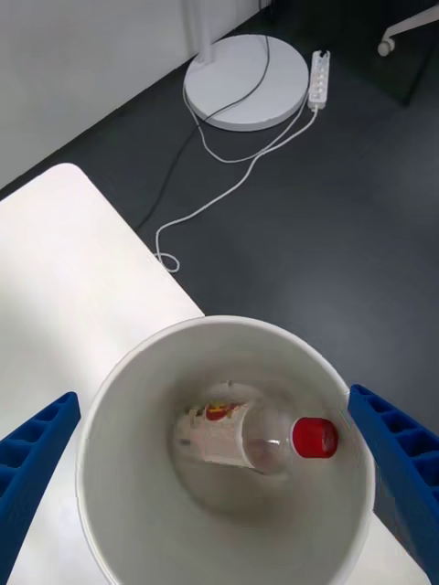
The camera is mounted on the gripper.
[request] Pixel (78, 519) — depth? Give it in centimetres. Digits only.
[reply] 45.1
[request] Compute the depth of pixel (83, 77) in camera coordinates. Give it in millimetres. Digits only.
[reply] 1494
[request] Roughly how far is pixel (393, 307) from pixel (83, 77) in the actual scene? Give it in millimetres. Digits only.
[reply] 1542
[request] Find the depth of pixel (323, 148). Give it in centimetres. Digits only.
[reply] 154.4
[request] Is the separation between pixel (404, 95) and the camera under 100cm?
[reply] No.
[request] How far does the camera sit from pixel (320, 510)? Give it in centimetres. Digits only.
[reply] 28.9
